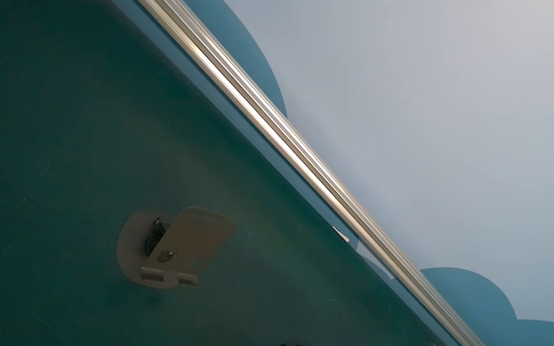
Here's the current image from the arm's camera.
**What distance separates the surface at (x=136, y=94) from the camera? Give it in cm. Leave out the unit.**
47

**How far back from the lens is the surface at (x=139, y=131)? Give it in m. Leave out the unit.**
0.44

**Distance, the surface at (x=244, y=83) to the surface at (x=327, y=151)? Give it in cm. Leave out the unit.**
16

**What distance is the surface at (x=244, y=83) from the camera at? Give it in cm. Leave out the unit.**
48

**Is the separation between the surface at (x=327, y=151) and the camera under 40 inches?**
Yes.

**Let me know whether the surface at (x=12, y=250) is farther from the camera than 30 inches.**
No.

